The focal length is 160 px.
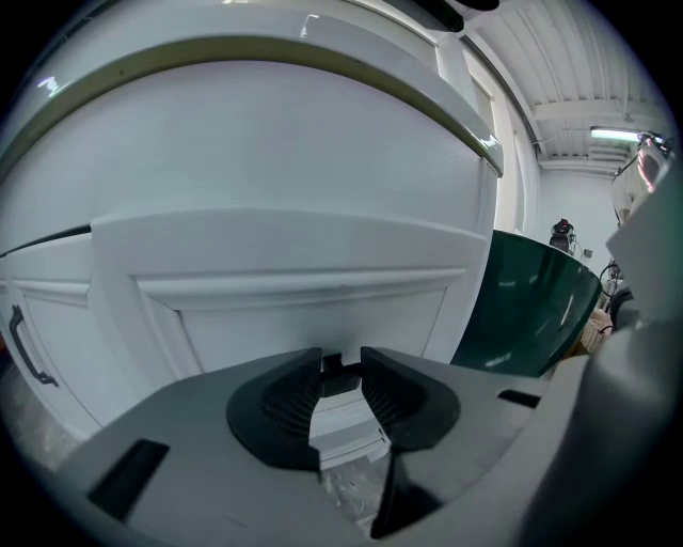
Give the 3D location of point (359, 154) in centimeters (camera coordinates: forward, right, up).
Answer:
(8.3, 1.1, 7.0)

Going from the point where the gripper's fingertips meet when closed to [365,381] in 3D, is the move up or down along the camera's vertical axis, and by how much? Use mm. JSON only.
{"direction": "down", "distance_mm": 20}

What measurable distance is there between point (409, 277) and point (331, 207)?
0.069 metres

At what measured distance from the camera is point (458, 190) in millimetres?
112

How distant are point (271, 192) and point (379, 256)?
0.232ft

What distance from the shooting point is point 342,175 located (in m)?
0.083

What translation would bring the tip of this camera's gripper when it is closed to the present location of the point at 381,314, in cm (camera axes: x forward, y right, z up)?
(0.1, 2.1, 2.3)

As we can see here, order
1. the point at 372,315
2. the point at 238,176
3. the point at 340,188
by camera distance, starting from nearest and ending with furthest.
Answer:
1. the point at 238,176
2. the point at 340,188
3. the point at 372,315

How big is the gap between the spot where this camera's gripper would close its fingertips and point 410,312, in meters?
0.052

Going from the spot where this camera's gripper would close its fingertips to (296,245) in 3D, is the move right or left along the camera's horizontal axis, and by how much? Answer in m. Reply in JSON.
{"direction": "left", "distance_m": 0.031}

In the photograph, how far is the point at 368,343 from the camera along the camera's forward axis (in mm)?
114

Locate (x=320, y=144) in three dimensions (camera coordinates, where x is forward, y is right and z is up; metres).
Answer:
(0.074, -0.011, 0.069)

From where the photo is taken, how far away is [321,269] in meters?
0.088

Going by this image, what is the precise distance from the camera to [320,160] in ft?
0.251

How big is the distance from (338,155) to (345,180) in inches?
0.58

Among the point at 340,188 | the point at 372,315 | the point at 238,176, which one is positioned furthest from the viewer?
the point at 372,315

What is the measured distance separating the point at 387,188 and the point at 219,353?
0.497ft

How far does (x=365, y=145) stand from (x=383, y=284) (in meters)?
0.089

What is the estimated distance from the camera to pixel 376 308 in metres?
0.108

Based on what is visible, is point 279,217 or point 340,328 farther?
point 340,328

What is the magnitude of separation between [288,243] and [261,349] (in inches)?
2.78

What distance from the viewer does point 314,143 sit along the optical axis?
0.072 metres

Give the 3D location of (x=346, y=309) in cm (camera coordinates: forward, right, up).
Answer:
(10.2, 0.3, -2.4)

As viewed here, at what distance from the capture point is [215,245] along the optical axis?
0.064 m

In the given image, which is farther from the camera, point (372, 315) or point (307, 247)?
point (372, 315)

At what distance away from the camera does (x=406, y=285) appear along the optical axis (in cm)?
10.9

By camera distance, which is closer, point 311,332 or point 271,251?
point 271,251
